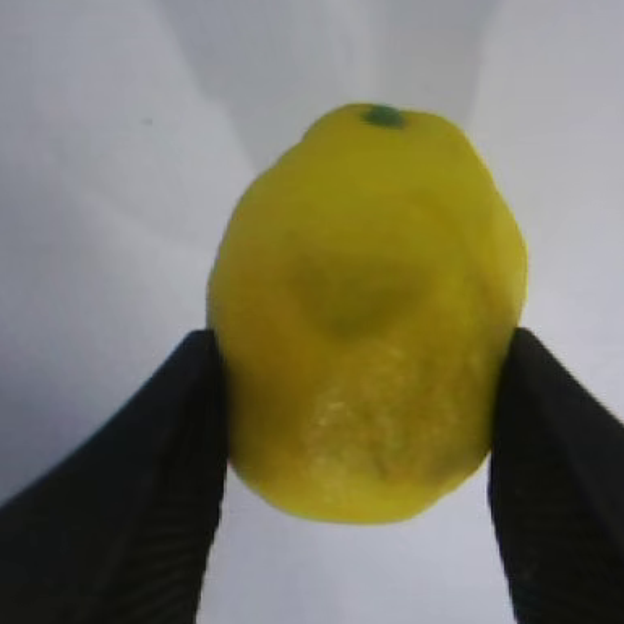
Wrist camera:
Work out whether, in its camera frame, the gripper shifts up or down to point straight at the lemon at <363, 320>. up
